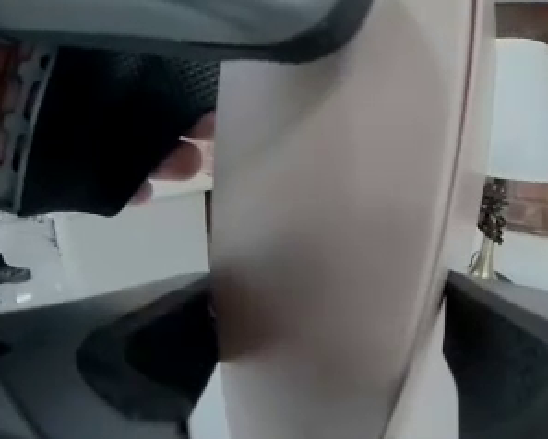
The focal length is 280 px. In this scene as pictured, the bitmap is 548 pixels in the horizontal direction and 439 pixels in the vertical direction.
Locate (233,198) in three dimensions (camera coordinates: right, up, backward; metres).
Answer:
(-0.010, 0.005, -0.068)

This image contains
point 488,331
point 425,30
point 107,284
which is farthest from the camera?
point 107,284

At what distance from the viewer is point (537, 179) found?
0.225m

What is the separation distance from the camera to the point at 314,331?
0.067 meters

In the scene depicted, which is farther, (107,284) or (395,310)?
(107,284)

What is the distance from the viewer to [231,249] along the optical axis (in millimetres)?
73

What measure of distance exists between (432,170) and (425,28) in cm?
2.6

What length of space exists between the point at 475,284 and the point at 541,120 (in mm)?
306

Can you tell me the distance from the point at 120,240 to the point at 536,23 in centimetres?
122.7

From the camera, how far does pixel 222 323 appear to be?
0.085 metres

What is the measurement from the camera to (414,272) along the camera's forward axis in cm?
5.1

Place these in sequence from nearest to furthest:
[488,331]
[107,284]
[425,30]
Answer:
[425,30] < [488,331] < [107,284]

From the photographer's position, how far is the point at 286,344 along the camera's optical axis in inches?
2.91

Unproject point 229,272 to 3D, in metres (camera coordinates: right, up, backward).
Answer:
(-0.011, -0.014, -0.075)

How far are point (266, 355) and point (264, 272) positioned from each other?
0.087 ft

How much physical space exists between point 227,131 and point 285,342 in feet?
0.179

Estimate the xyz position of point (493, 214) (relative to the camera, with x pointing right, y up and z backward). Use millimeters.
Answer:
(304, -11, -322)

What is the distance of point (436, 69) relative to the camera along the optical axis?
0.123 ft

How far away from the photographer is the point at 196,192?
3.361 feet

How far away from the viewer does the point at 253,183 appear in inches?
2.51

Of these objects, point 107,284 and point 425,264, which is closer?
point 425,264

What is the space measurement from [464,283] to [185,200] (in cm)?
100.7

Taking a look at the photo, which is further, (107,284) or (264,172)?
(107,284)
